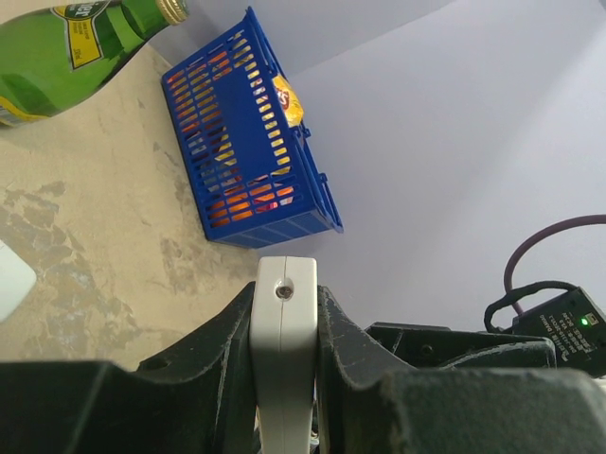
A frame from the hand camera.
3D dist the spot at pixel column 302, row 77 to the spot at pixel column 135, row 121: 531 millimeters
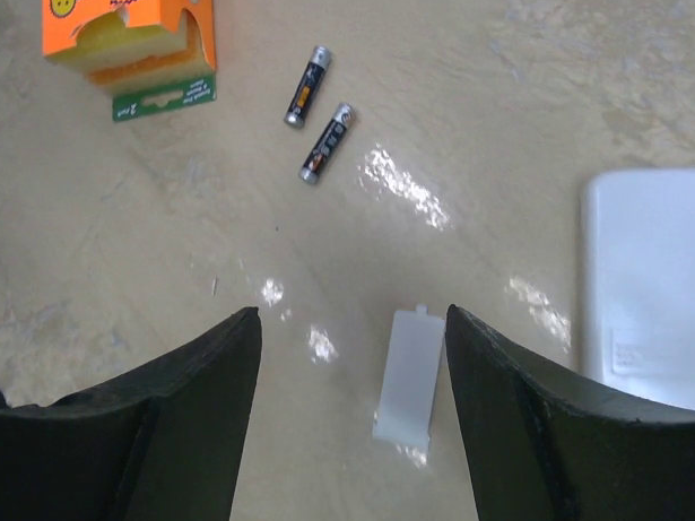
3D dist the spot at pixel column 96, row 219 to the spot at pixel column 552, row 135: 252 millimeters
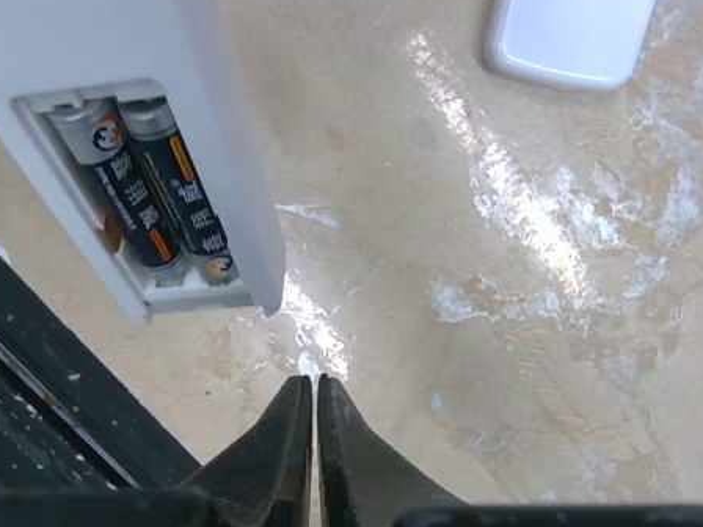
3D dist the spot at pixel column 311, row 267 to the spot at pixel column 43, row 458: 159 millimeters
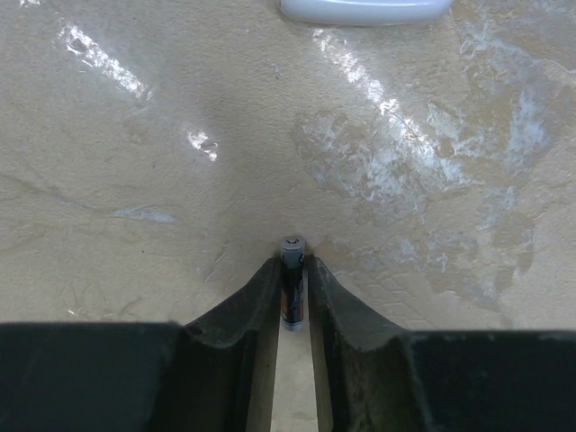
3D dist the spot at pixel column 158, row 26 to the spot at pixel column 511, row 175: 141 millimeters
